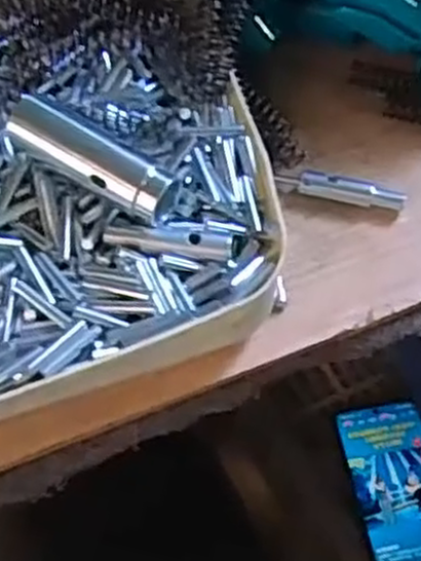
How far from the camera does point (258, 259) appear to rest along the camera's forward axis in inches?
12.50

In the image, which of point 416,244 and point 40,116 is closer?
point 40,116

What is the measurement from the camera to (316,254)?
364mm

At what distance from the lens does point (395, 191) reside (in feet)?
1.22

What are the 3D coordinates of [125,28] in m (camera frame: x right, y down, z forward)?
(-0.038, -0.115, 0.368)

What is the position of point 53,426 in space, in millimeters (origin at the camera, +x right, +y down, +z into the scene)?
(-63, 60, 323)

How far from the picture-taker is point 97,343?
297 mm

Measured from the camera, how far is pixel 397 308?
0.35 m

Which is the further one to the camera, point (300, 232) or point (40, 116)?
point (300, 232)

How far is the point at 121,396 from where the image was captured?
1.078 ft

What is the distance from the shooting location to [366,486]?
0.62 meters

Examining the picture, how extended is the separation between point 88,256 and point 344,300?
0.12 meters

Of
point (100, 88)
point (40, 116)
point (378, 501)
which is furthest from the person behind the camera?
point (378, 501)

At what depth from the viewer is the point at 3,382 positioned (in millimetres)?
285

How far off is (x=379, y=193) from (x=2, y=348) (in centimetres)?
18.5

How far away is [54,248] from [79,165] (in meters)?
0.03

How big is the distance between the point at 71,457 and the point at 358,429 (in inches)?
14.30

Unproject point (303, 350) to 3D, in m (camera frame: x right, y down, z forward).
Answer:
(0.041, 0.031, 0.344)

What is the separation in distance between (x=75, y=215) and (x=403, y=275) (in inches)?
5.84

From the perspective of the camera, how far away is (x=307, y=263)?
36.1 cm

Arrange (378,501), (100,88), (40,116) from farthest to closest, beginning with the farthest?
1. (378,501)
2. (100,88)
3. (40,116)

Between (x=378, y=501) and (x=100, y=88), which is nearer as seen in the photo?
(x=100, y=88)

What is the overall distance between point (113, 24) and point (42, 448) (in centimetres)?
19.2
